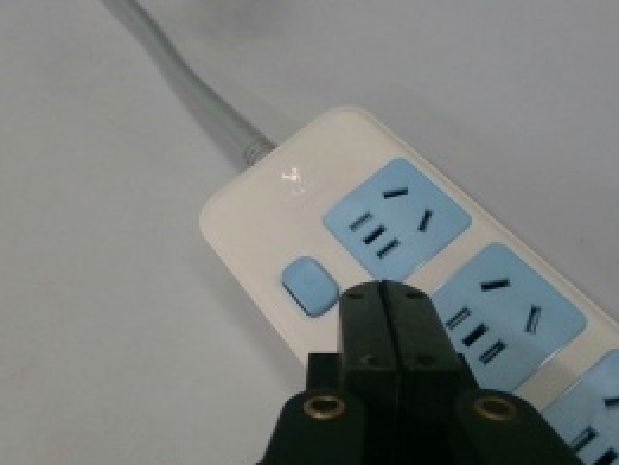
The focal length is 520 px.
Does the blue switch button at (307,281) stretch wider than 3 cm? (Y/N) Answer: N
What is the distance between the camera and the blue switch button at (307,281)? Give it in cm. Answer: roughly 15 cm
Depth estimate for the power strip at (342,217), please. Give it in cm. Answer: roughly 16 cm
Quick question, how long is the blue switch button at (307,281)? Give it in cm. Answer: roughly 2 cm
